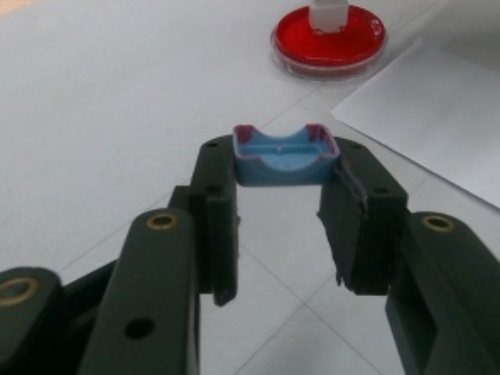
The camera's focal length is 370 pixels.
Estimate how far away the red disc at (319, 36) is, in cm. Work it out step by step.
True size ≈ 7.3 cm
Endpoints: (274, 38), (384, 34)
Size in the image = √((384 − 274)² + (38 − 34)²) = 110 px
Depth = focal length × true size ÷ size in the image = 370 × 7.3 ÷ 110 = 24.6 cm
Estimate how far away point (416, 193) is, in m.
0.18
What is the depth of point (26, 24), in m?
0.32
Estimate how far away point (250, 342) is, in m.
0.14
